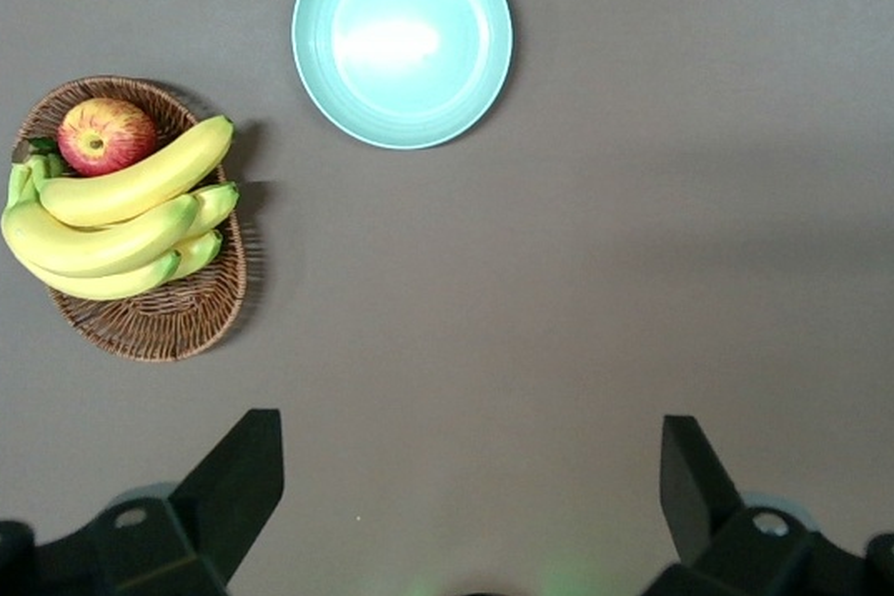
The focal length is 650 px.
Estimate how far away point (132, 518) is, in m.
0.103
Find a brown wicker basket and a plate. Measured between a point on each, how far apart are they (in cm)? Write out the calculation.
Brown wicker basket: at (172, 322), depth ≈ 64.9 cm
Plate: at (402, 19), depth ≈ 59.2 cm
Difference across the image ≈ 37.8 cm
Depth difference = 64.9 - 59.2 = 5.7 cm
Straight-line distance = sqrt(difference across the image^2 + depth difference^2) = sqrt(37.8^2 + 5.7^2) = 38.2 cm
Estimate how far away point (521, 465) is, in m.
0.680
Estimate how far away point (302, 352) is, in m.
0.664
